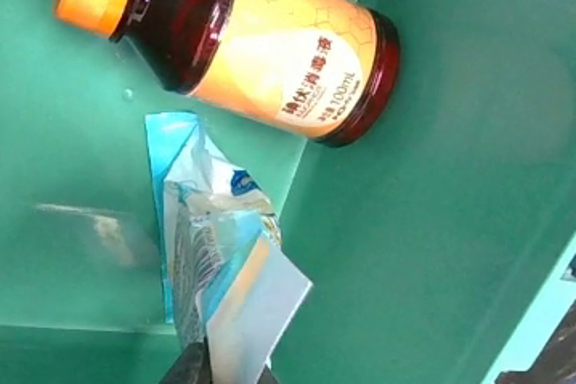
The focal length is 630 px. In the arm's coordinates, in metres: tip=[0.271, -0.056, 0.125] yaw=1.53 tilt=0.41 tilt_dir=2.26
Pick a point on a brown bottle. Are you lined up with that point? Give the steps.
Brown bottle: pixel (235, 32)
Where the gripper would land: (143, 182)
Offset right in the image ≈ 0.022 m
Offset up in the image ≈ 0.059 m
Image right, in the arm's axes = (cos(yaw), sin(yaw)) = (cos(1.53), sin(1.53)) = (0.041, 0.999)
Image up, in the arm's axes = (-sin(yaw), cos(yaw)) = (-0.999, 0.041)
Move = offset right × image right + offset up × image up = 0.022 × (0.041, 0.999) + 0.059 × (-0.999, 0.041) = (-0.058, 0.024) m
Goal = tip + move = (0.271, -0.056) + (-0.058, 0.024) = (0.213, -0.032) m
Length of the move = √((-0.058)² + 0.024²) = 0.063 m
Lined up (within 0.02 m)? 0.063 ≥ 0.02, so no
